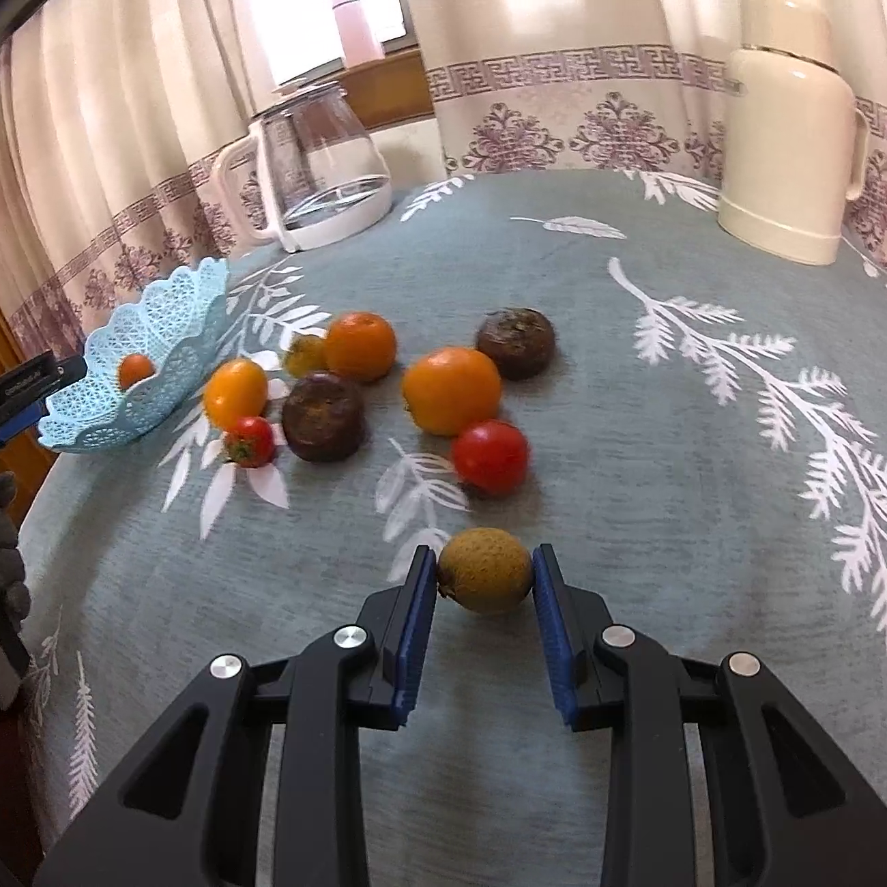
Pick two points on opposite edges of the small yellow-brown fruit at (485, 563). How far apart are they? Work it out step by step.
Real size ~ 2.5 cm
Edge pixels: (485, 528), (485, 614)
Size in the image = 614 - 528 = 86 px
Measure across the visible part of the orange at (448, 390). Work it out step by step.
Real size ~ 4.0 cm
Edge pixels: (409, 410), (496, 368)
Size in the image = sqrt((496 - 409)**2 + (410 - 368)**2) = 97 px
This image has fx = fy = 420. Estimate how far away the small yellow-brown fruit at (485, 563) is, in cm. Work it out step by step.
Distance = focal length * real size / size in the image = 420 * 2.5 / 86 = 12.2 cm
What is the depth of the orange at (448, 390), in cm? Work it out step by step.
Distance = focal length * real size / size in the image = 420 * 4.0 / 97 = 17.3 cm
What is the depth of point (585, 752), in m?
0.096
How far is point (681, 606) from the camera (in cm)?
11.9
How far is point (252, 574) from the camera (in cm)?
15.3
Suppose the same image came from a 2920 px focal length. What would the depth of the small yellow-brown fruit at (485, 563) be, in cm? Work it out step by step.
Distance = focal length * real size / size in the image = 2920 * 2.5 / 86 = 84.9 cm
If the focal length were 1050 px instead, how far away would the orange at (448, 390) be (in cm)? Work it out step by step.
Distance = focal length * real size / size in the image = 1050 * 4.0 / 97 = 43.3 cm
